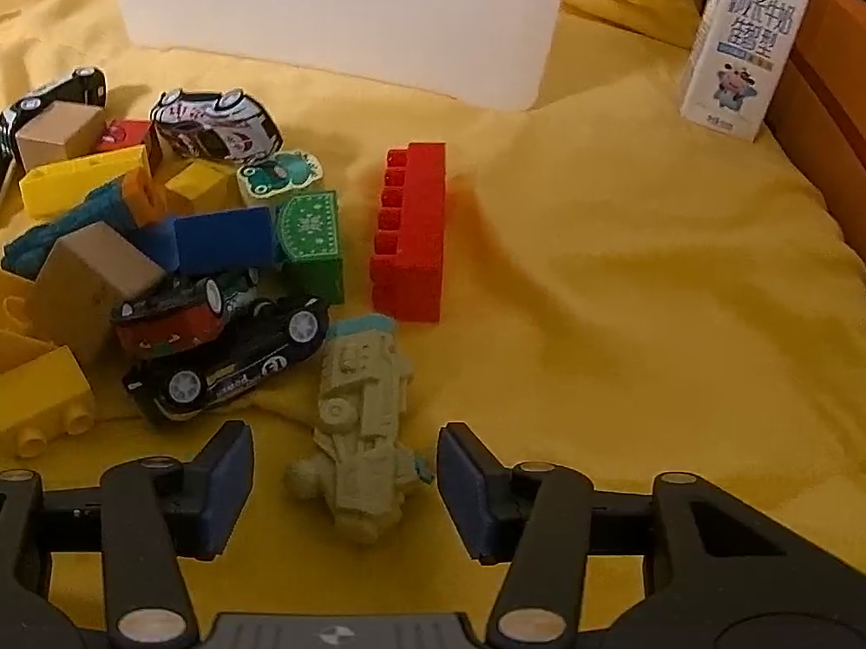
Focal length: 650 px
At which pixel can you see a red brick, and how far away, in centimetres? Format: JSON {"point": [406, 232], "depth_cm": 21}
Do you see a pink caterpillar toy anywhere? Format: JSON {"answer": false}
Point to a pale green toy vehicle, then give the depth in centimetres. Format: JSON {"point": [363, 431], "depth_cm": 16}
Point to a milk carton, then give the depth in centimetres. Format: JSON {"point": [744, 32], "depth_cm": 27}
